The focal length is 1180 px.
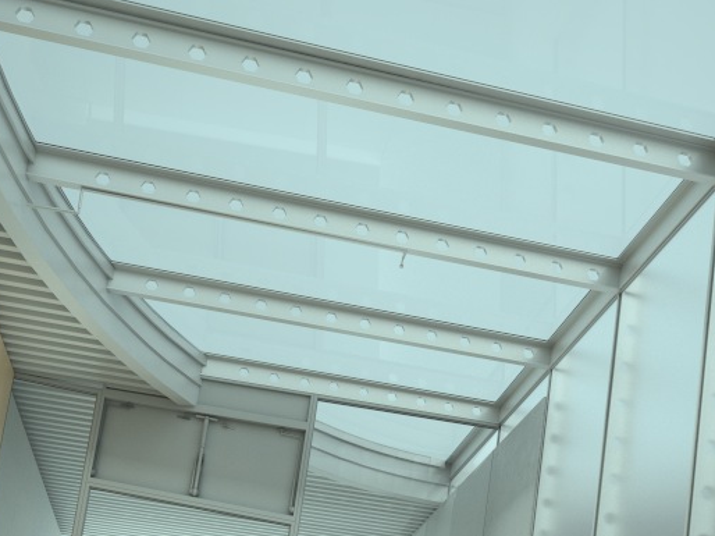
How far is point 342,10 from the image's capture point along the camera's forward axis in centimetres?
738

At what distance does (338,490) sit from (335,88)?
5.25 m

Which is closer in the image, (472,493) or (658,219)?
(658,219)

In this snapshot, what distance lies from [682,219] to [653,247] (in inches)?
20.1

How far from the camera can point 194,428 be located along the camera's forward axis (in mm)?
12023

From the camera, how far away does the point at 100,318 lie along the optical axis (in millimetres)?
10454

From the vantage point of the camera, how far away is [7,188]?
865cm

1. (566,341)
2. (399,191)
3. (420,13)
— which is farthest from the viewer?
(566,341)

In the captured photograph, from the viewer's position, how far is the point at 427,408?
1248 cm

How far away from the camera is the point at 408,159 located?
8630mm

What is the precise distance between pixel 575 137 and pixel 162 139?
109 inches

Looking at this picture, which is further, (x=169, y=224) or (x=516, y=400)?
(x=516, y=400)

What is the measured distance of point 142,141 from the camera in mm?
8849

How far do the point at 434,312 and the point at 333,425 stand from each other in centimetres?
209

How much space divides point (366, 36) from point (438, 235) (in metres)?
2.17

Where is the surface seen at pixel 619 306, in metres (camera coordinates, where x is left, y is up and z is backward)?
(-2.01, -0.26, -9.42)

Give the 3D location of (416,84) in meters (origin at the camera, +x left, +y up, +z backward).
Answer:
(-0.37, 1.03, -7.82)

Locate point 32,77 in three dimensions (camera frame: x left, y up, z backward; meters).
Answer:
(1.96, 1.06, -8.34)

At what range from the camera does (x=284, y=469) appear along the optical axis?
472 inches

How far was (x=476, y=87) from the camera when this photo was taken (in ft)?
25.6

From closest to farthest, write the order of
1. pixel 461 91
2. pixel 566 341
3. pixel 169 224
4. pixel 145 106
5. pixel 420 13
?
pixel 420 13
pixel 461 91
pixel 145 106
pixel 169 224
pixel 566 341

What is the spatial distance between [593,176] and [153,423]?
539cm
